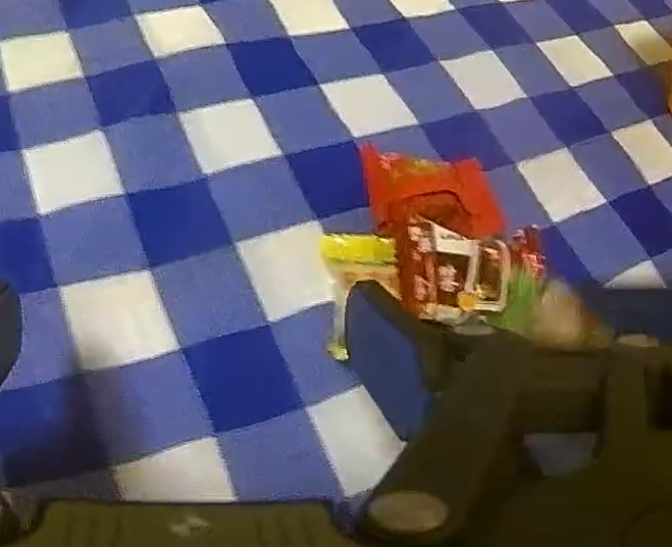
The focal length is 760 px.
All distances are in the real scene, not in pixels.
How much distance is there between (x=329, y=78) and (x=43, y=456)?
170 mm

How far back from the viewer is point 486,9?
0.322 m

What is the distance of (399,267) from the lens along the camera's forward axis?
0.222 m

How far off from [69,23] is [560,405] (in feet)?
0.785

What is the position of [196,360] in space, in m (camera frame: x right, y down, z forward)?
(-0.037, 0.024, 0.207)

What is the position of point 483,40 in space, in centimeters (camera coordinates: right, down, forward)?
(6.5, -9.5, 30.9)

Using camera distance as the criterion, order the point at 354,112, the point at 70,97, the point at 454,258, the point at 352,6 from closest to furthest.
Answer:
1. the point at 454,258
2. the point at 70,97
3. the point at 354,112
4. the point at 352,6

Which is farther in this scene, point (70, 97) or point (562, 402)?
point (70, 97)

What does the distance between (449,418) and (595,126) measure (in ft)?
0.795

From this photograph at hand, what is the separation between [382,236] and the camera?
0.231m

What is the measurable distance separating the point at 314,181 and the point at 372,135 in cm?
3.2

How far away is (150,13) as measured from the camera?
275 mm

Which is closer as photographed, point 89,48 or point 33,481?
point 33,481

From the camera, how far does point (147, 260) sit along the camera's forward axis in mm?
220

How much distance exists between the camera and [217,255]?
22.6 centimetres

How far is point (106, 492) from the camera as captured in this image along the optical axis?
0.181 m

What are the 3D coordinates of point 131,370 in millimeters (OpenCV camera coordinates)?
(-54, 27, 200)

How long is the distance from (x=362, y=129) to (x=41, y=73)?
11.6 centimetres

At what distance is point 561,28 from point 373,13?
0.305ft

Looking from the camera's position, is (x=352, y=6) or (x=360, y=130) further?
(x=352, y=6)

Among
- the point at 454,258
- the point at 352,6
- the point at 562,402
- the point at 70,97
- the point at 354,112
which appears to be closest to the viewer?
the point at 562,402

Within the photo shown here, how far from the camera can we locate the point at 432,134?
0.894 ft

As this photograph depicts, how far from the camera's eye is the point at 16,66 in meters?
0.246
